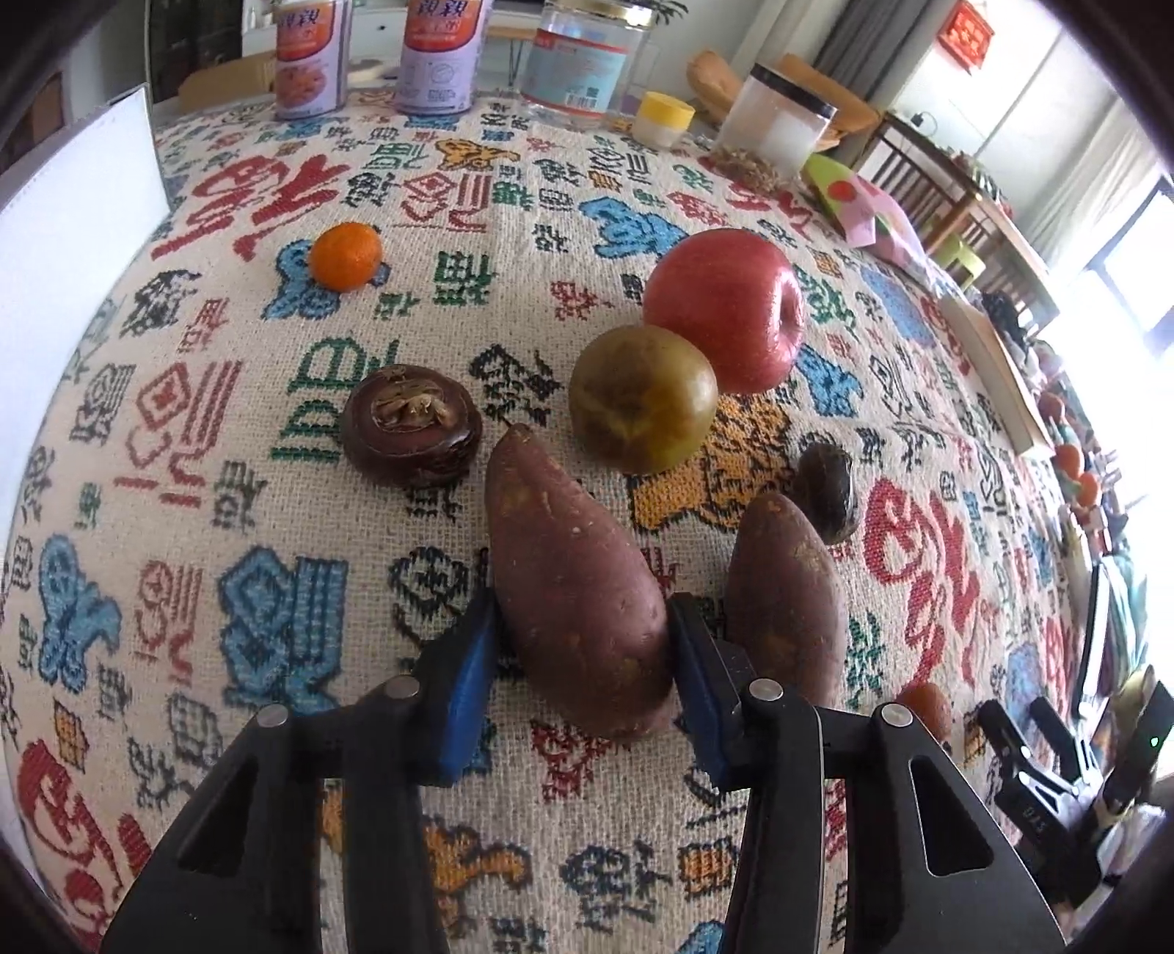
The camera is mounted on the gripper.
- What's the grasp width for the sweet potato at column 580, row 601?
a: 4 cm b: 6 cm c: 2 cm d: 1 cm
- a: 4 cm
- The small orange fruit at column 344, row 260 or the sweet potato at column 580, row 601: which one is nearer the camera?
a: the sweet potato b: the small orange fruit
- a: the sweet potato
